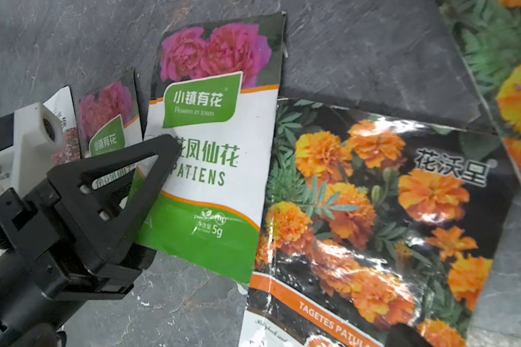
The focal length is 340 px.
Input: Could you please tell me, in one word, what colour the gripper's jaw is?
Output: Black
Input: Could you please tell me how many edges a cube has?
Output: Twelve edges
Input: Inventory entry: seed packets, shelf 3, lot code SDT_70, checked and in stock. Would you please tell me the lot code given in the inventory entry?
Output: The lot code is SDT_70.
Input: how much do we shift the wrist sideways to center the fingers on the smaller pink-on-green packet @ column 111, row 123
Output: Left 106 millimetres.
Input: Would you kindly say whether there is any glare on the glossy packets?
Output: Yes, there are bright reflections on the shiny surface of at least one packet.
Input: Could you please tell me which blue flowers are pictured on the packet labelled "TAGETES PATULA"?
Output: The flowers pictured on that packet are actually orange, not blue.
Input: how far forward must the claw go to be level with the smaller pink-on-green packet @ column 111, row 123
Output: 226 millimetres.
